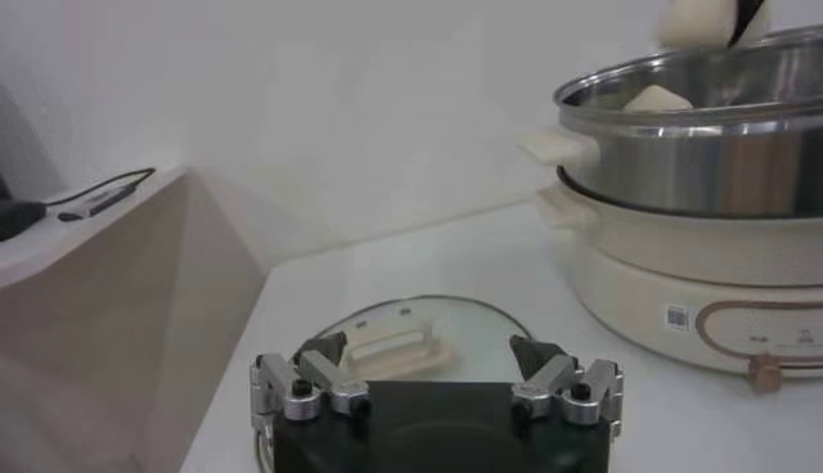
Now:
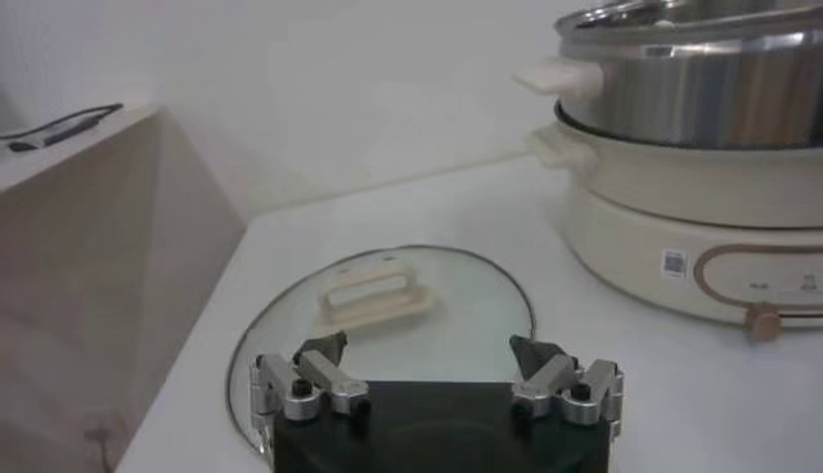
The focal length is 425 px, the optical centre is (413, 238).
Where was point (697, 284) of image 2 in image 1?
[700, 336]
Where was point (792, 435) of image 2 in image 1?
out of view
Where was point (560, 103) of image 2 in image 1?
[562, 166]
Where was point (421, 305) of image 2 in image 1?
[438, 357]
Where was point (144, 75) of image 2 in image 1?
[173, 139]
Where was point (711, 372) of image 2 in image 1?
[719, 423]
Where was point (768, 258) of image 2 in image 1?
[765, 314]
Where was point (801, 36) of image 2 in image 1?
[775, 124]
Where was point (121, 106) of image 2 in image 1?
[154, 170]
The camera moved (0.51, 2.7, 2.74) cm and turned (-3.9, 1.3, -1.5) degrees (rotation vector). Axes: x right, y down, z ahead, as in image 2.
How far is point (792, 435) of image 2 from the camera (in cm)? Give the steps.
In image 1: out of view, so can't triangulate
Depth: about 25.2 cm
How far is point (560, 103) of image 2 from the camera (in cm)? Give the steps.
In image 1: (562, 166)
Lens distortion: small
With the camera's turn undone = (562, 166) rotated by (3.9, -1.3, 1.5) degrees = (555, 140)
Disparity in y = 140 - 103 = 37 px
Pixels from centre = 140 - 238 = -98 px
Depth = (focal length * move down - pixels from centre * move ahead) / disparity = (425 * 2.7 - (-98) * 2.74) / 37 = (1147.5 - (-268.52)) / 37 = 1416.02 / 37 = 38.3 cm
